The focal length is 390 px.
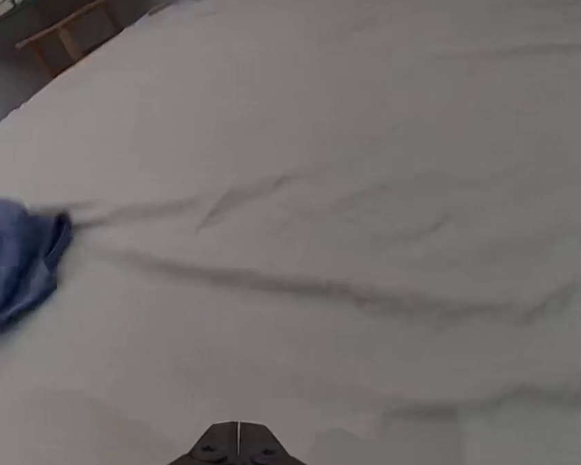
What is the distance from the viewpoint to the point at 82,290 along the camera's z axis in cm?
32.9

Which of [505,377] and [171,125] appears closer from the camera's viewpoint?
[505,377]

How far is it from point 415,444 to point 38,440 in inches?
10.73

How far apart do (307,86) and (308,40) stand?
18.2 cm

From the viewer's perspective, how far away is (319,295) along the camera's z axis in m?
0.28

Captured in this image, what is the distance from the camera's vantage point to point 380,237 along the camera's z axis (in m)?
0.31

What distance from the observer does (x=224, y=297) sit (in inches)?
11.70

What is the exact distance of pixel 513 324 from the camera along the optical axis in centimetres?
23.8

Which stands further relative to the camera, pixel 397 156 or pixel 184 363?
pixel 397 156

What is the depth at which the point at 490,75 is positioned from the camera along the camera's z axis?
0.46 metres

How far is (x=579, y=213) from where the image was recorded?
0.29m

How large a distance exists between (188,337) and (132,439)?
0.09 m

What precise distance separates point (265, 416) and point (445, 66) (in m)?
0.49

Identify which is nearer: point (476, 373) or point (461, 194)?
point (476, 373)

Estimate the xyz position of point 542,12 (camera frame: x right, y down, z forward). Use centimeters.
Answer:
(51.6, -44.6, 61.1)

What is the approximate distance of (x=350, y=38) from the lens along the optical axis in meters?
0.60

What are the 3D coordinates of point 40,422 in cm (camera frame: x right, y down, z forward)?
(-19.5, 14.8, 24.0)

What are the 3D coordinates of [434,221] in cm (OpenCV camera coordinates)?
(11.9, -1.0, 31.1)

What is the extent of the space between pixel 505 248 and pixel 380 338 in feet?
0.42

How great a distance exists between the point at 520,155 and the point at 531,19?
1.521 feet

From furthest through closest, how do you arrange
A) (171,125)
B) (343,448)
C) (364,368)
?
(171,125), (364,368), (343,448)

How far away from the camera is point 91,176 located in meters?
0.47

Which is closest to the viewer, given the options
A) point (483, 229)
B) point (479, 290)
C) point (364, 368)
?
point (364, 368)
